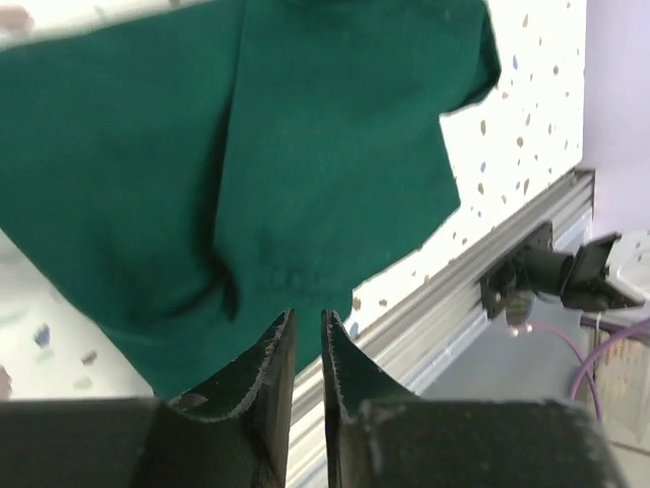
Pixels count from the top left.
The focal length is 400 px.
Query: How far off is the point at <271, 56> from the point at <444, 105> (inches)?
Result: Around 4.8 in.
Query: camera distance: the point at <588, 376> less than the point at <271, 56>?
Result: Nope
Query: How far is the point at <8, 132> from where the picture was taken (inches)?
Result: Approximately 5.7 in.
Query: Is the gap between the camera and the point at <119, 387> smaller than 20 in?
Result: Yep
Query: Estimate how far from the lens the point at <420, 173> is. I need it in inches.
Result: I'd estimate 12.2 in.
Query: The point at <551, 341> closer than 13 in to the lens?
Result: Nope
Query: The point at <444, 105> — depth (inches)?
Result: Its depth is about 10.2 in.
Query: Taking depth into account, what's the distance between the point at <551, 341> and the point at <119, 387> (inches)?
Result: The distance is about 28.3 in.
